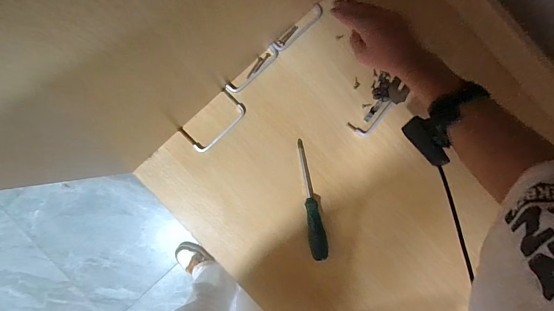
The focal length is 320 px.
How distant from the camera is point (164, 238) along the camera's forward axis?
1.24m

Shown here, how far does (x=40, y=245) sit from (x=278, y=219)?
114.7 centimetres

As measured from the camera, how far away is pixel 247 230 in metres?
0.53

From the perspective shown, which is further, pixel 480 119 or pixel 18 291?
pixel 18 291

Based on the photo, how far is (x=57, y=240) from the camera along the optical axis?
123.1 centimetres

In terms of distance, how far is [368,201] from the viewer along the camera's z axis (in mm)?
547

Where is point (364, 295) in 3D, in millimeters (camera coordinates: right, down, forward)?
(147, 235, 544)

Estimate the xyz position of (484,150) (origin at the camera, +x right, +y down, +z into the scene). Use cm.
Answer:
(22.6, -0.5, 35.3)

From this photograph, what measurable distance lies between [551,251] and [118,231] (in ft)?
4.25

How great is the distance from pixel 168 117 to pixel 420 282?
508mm

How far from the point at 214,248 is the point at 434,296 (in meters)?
0.38

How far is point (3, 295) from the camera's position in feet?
3.96

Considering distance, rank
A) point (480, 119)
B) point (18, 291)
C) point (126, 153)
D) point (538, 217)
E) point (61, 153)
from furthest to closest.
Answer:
1. point (18, 291)
2. point (126, 153)
3. point (61, 153)
4. point (480, 119)
5. point (538, 217)

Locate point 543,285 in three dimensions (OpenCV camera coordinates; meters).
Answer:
(0.180, 0.088, 0.219)

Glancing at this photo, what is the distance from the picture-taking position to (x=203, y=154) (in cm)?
52.9

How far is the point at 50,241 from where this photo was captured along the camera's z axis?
122.8 centimetres

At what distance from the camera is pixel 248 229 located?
1.746 feet

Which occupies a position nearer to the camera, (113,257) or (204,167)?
(204,167)

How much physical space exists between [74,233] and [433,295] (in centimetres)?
124.4

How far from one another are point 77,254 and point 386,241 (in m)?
1.19

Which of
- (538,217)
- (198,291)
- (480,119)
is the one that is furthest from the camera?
(198,291)

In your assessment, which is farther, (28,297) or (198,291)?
(28,297)

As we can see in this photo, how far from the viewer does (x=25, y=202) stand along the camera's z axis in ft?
3.99
